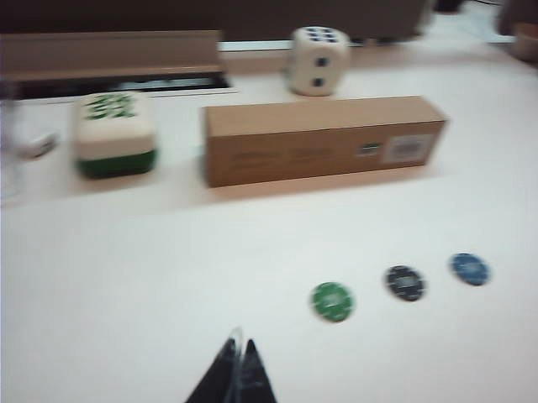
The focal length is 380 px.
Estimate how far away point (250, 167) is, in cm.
43.4
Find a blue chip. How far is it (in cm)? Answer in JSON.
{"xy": [469, 268], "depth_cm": 38.5}
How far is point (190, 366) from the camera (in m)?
0.293
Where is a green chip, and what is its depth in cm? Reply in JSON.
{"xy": [331, 298], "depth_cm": 34.5}
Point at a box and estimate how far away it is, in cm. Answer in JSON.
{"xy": [271, 142], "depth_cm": 41.9}
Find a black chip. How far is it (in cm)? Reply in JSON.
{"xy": [404, 281], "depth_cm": 36.6}
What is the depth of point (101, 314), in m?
0.316
